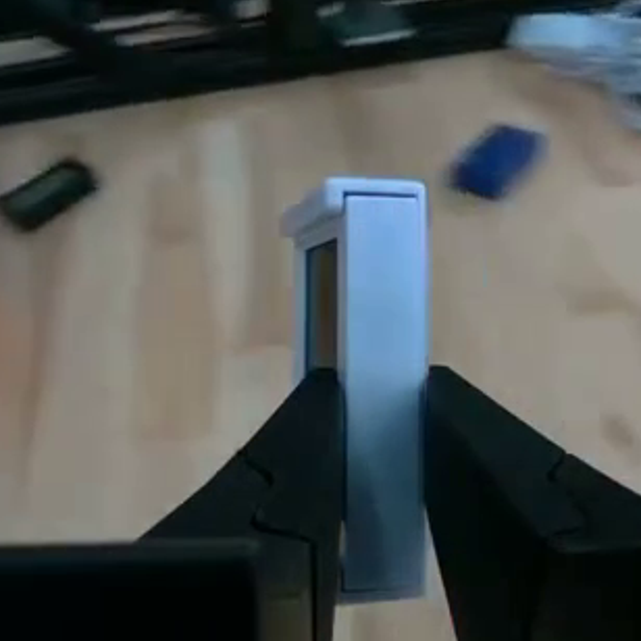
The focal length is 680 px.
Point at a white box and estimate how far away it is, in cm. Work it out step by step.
Position in the image: (371, 338)
Endpoints: (356, 177), (363, 599)
Size in pixels = sqrt((363 - 356)^2 + (599 - 177)^2) = 422 px
Physical size ≈ 6.3 cm
Distance from the camera = focal length * physical size / size in pixels = 680 * 6.3 / 422 = 10.2 cm
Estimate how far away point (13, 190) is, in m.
0.443
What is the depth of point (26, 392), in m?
0.337
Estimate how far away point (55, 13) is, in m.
0.494
